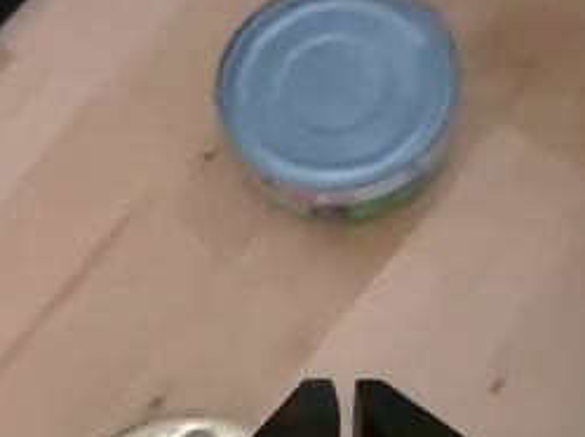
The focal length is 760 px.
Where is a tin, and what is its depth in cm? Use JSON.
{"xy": [337, 92], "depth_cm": 27.2}
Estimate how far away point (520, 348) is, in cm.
26.4
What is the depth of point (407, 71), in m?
0.268
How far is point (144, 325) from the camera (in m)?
0.292
